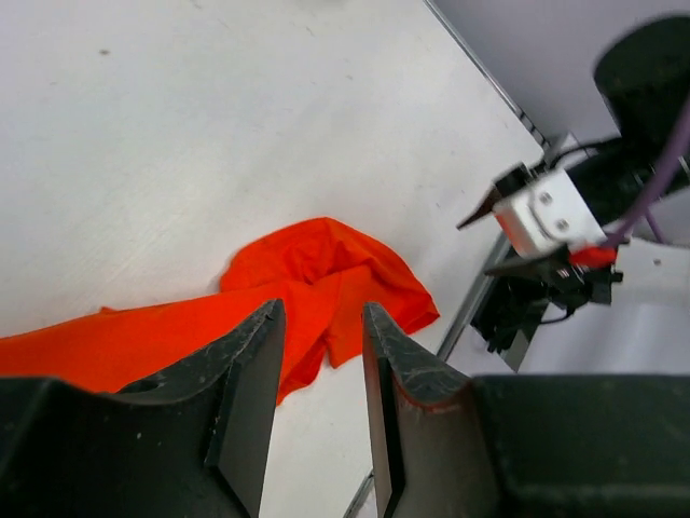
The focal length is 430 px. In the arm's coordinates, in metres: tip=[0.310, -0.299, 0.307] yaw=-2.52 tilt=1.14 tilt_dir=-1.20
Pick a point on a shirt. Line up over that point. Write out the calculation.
Shirt: at (314, 271)
Spot straight below the gripper: (192, 332)
Gap right in the image ≈ 0.117 m
Gap up in the image ≈ 0.066 m
Image right, in the arm's axes = (cos(yaw), sin(yaw)) = (cos(-2.52), sin(-2.52)) = (-0.813, -0.582)
Image up, in the arm's axes = (-sin(yaw), cos(yaw)) = (0.582, -0.813)
Move = gap right × image right + gap up × image up = 0.117 × (-0.813, -0.582) + 0.066 × (0.582, -0.813) = (-0.057, -0.122) m
Target = tip + move = (0.310, -0.299) + (-0.057, -0.122) = (0.253, -0.421) m
Distance to move = √((-0.057)² + (-0.122)²) = 0.135 m
Lined up before the move (within 0.02 m)? 0.135 ≥ 0.02, so no
